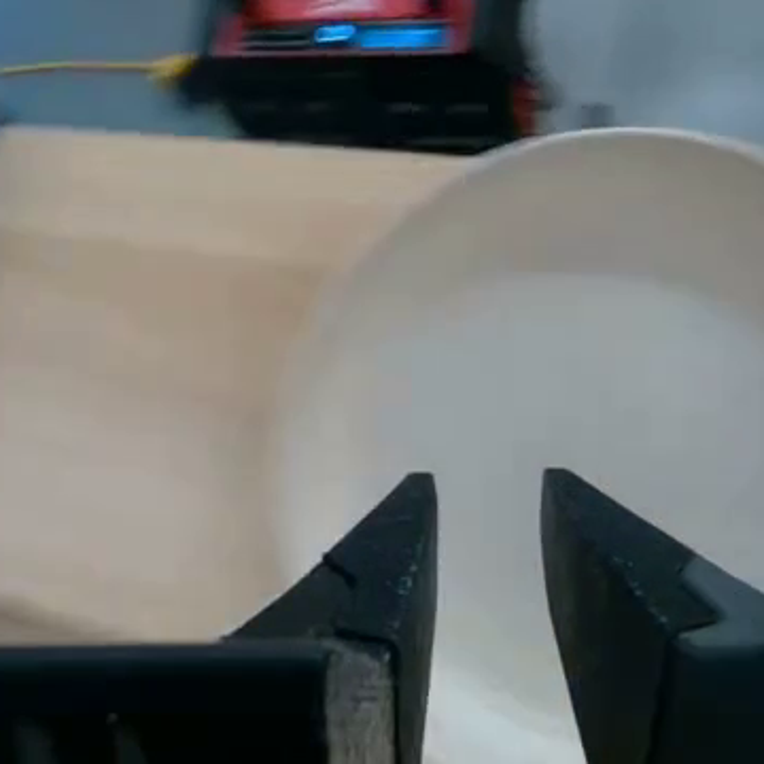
Would the hand remain short of the plate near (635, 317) following a 7 cm forward move along its axis? (yes/no) Answer: yes
I'm aiming for the plate: left or right from here? Answer: right
